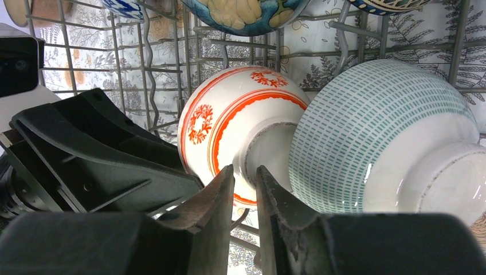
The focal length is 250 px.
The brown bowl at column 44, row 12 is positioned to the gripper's left.
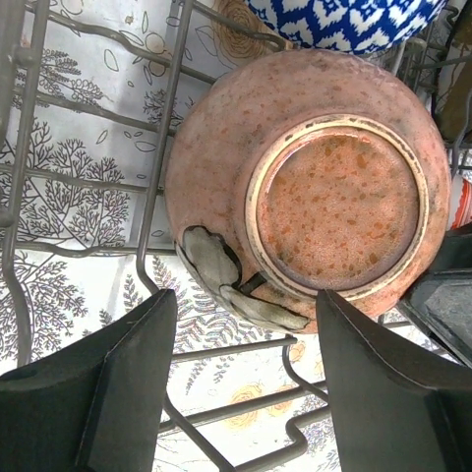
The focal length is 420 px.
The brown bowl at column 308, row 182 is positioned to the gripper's right.
